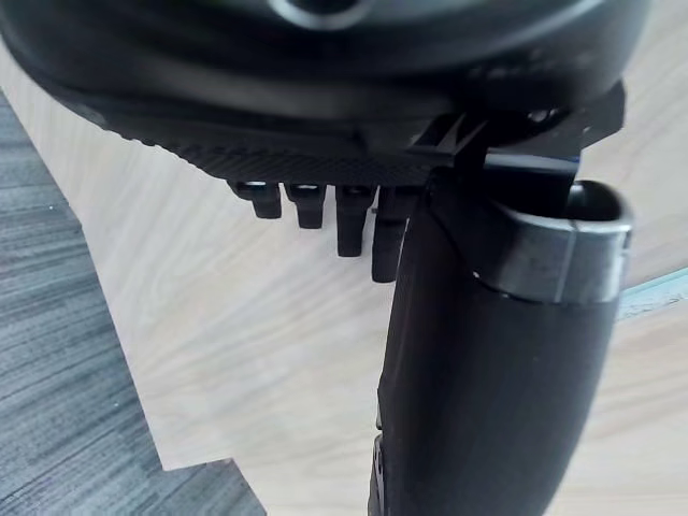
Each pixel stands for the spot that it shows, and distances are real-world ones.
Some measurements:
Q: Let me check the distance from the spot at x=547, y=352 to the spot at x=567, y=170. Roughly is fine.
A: Approx. 3 centimetres.
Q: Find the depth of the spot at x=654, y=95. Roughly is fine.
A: Approx. 15 centimetres.
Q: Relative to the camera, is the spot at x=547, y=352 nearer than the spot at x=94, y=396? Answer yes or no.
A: Yes.
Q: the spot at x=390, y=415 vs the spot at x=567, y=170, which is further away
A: The spot at x=390, y=415.
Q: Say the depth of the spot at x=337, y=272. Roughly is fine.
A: Approx. 28 centimetres.
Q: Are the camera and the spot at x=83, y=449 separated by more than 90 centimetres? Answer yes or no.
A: No.
